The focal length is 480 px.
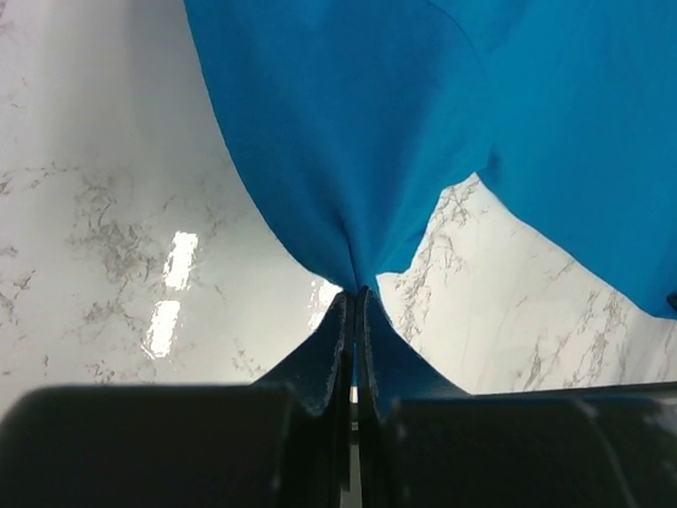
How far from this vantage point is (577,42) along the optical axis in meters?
0.286

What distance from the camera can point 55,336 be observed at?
0.623 feet

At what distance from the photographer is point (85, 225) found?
0.595 feet

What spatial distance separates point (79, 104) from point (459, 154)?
0.182 m

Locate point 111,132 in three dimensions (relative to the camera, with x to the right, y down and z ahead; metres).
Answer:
(-0.082, -0.044, 0.174)

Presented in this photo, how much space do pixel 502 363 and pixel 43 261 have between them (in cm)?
31.1

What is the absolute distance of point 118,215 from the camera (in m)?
0.186

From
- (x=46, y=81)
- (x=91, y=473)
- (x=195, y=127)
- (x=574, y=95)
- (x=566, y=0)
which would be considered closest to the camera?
(x=91, y=473)

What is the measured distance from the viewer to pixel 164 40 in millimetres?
173

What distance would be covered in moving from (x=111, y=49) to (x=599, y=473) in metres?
0.186

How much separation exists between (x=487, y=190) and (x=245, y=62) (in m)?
0.169

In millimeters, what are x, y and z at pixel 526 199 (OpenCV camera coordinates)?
(125, -36, 311)

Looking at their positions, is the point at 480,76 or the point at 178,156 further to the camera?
the point at 480,76

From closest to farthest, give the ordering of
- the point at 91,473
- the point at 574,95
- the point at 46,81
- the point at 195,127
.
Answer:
the point at 91,473 < the point at 46,81 < the point at 195,127 < the point at 574,95

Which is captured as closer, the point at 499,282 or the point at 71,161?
the point at 71,161

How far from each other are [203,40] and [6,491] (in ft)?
0.587

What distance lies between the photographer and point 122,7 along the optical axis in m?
0.163

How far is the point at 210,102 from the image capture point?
0.618ft

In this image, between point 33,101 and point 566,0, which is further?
point 566,0

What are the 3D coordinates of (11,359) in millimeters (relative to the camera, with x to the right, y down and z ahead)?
(-123, 40, 185)

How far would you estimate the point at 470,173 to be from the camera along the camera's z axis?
0.275m

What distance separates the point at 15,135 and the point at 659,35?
0.390 m

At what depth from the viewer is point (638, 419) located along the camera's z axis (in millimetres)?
32
